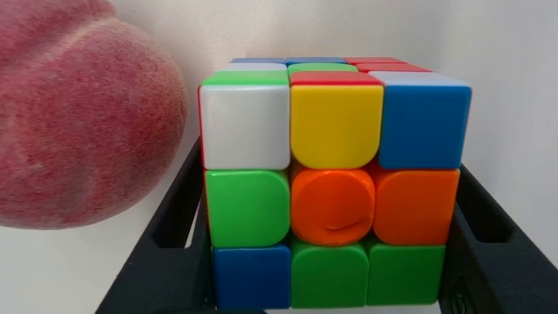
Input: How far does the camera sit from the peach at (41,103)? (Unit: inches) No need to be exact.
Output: Depth: 3 inches.
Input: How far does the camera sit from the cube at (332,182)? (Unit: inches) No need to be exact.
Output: Depth: 3 inches.
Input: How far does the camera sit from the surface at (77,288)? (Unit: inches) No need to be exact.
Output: Depth: 7 inches.
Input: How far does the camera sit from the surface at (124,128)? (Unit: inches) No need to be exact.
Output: Depth: 4 inches.
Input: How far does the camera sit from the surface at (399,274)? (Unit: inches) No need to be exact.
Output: Depth: 4 inches.
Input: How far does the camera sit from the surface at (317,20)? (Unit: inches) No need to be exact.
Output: Depth: 5 inches.
